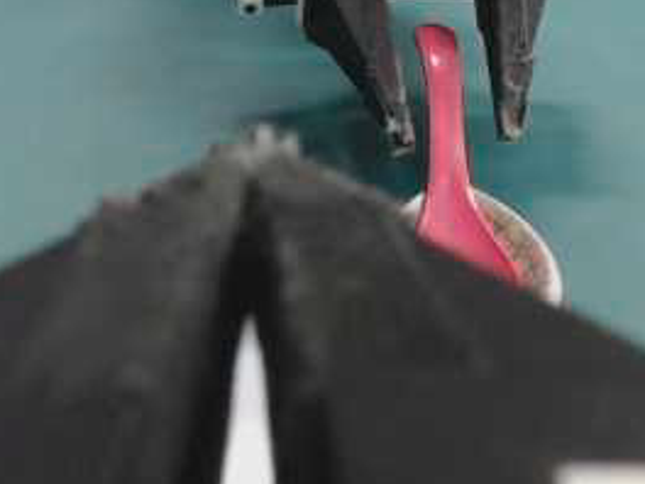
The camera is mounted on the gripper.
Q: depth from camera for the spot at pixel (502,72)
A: 563 millimeters
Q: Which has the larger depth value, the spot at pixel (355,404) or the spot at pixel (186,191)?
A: The spot at pixel (186,191)
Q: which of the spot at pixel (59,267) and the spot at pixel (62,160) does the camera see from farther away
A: The spot at pixel (62,160)
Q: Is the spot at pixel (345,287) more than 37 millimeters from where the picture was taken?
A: Yes
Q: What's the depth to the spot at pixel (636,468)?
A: 63 millimeters
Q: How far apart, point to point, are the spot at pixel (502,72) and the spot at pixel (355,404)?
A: 505 millimeters
